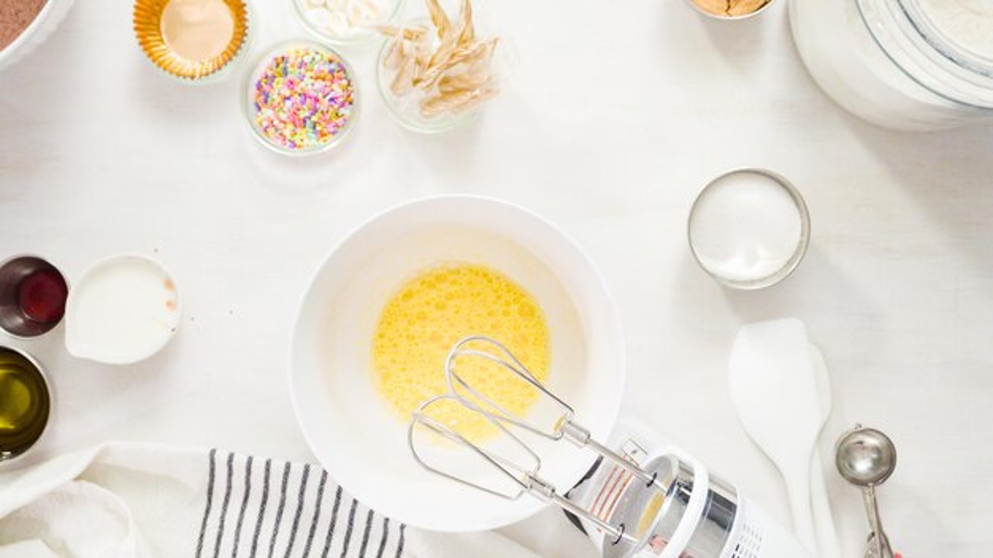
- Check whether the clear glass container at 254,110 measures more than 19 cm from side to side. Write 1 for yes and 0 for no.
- 0
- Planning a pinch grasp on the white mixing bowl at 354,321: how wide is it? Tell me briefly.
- Around 21.2 cm across.
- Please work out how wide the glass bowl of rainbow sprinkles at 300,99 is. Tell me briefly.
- Just about 7.5 cm.
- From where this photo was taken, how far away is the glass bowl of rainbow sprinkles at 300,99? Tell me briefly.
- Roughly 103.0 cm.
